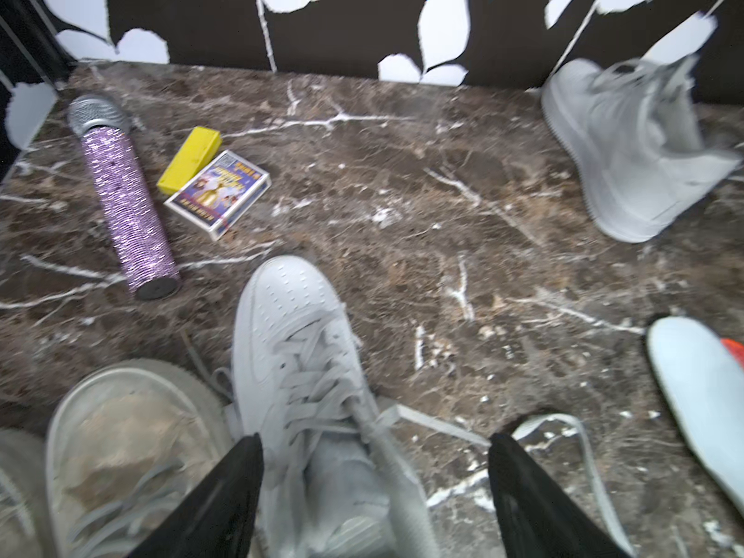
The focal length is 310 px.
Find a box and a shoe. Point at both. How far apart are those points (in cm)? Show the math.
Box: at (230, 182), depth ≈ 33.4 cm
Shoe: at (621, 119), depth ≈ 35.2 cm
Difference in the image plane ≈ 43.7 cm
Depth difference = 35.2 - 33.4 = 1.8 cm
Straight-line distance = √(difference in the image plane² + depth difference²) = √(43.7² + 1.8²) = 43.7 cm
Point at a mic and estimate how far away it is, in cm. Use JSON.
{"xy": [97, 119], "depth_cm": 32.1}
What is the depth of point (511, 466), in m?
0.08
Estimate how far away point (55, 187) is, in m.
0.33
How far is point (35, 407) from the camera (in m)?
0.24
